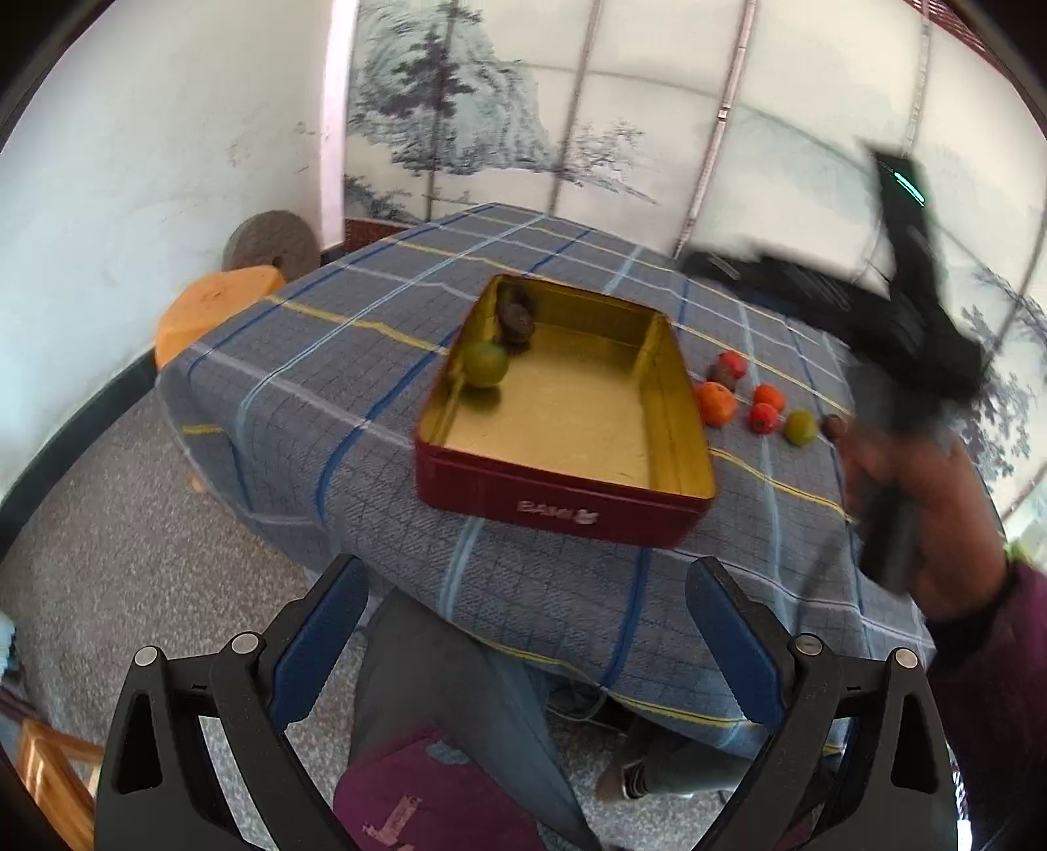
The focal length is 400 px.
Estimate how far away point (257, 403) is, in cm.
26.3
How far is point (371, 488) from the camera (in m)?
0.237
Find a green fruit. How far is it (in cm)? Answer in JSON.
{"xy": [485, 361], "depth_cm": 30.0}
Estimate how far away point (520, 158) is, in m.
1.109
